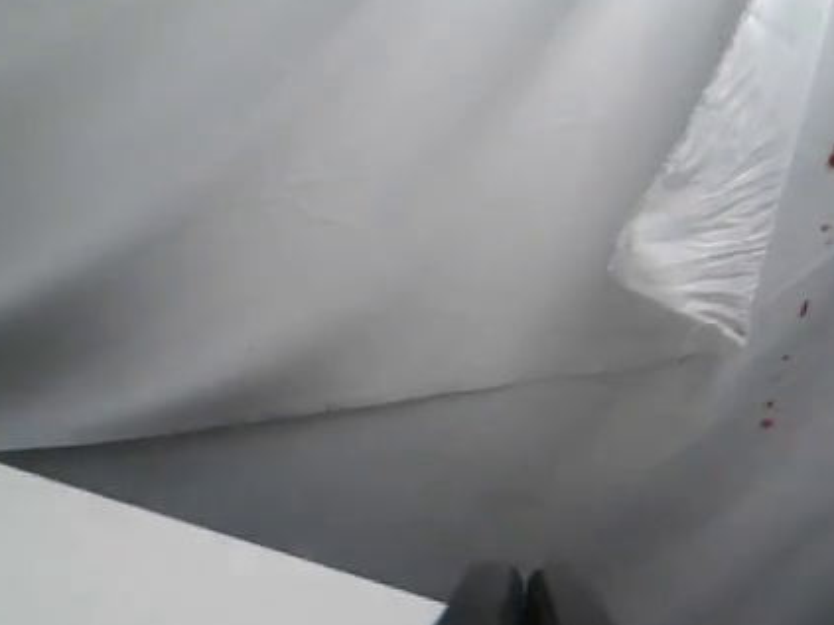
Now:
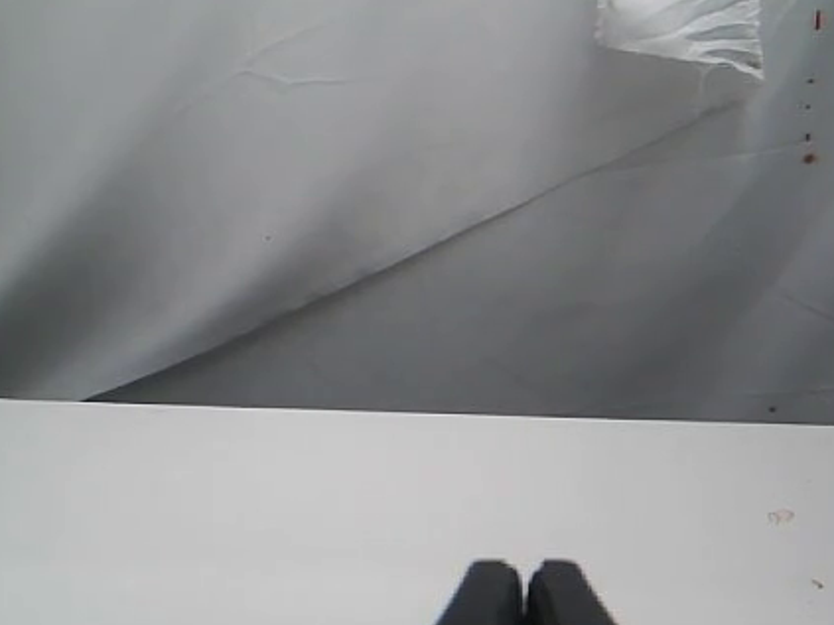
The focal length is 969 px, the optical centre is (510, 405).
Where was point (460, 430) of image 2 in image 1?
[385, 601]
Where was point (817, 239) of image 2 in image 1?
[757, 498]
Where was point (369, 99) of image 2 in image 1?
[385, 255]
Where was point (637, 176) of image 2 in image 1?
[610, 394]
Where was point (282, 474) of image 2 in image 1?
[201, 604]
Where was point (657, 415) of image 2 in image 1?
hidden
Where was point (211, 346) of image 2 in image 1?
[161, 433]
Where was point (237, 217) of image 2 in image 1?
[226, 323]
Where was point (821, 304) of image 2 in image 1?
[747, 558]
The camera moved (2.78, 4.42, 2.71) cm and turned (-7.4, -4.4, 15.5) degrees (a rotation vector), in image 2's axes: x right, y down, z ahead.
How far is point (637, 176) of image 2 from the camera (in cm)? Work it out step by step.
Match in image 1: (610, 394)
Lens distortion: small
Corrected for the turn = (610, 394) rotated by (7.4, 4.4, -15.5) degrees = (663, 231)
Disparity in y = 231 - 176 = 55 px
Pixels from centre = 231 - 405 = -174 px
Depth = (focal length * move down - pixels from centre * move ahead) / disparity = (969 * 4.42 - (-174) * 2.71) / 55 = (4282.98 - (-471.54)) / 55 = 4754.52 / 55 = 86.4 cm
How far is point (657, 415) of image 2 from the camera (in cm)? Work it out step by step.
Match in image 1: hidden, so can't triangulate
Estimated depth: about 97.0 cm
